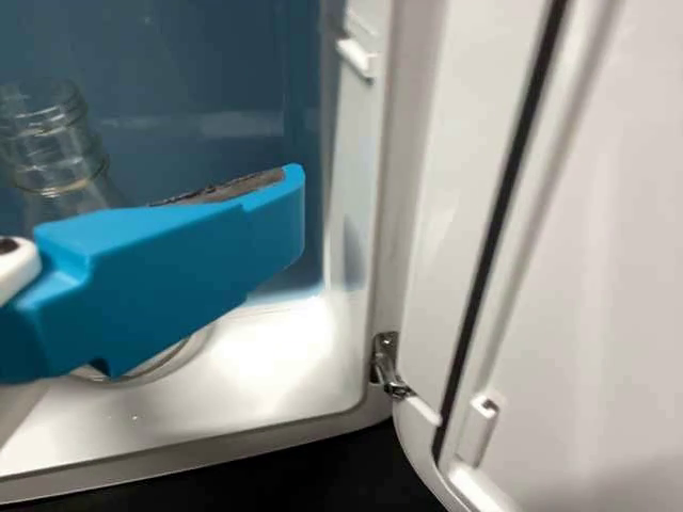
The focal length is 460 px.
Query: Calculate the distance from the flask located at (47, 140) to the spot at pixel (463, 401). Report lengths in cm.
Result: 18.5 centimetres
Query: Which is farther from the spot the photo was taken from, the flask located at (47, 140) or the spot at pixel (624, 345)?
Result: the flask located at (47, 140)
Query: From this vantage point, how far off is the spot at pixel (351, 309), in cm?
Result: 22.7 centimetres
